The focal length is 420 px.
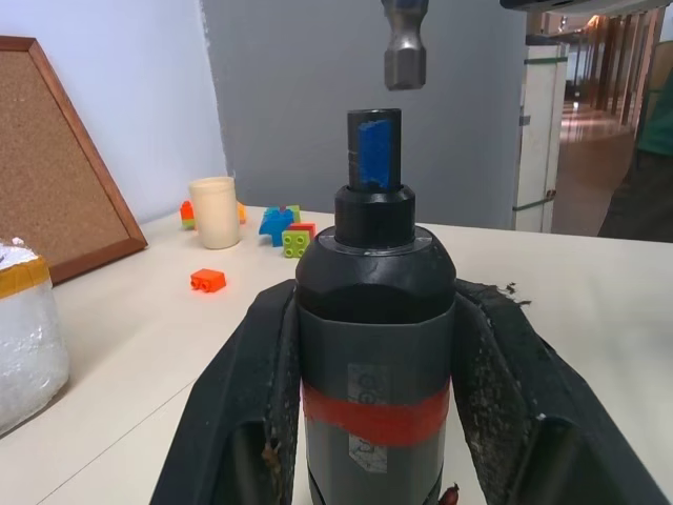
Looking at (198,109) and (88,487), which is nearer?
(88,487)

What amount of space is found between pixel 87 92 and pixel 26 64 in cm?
9.4

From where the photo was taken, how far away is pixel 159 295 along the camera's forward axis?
0.438m

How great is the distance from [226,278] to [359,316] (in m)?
0.413

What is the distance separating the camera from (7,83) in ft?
1.640

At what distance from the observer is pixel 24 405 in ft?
0.853

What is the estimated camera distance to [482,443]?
0.240 ft

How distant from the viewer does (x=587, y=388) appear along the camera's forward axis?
0.064 metres

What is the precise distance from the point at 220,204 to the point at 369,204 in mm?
500

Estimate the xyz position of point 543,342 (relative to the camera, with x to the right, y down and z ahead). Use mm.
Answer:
(35, 15, 69)

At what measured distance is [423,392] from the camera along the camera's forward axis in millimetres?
82

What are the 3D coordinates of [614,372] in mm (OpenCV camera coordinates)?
(179, 76, 264)

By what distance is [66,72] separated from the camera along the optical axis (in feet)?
1.931

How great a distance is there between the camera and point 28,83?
0.520 m

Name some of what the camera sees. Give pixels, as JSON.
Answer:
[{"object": "red band", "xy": [375, 412]}]

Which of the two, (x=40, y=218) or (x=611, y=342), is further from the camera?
(x=40, y=218)

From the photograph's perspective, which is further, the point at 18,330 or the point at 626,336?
the point at 626,336

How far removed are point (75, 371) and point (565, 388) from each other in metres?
0.349
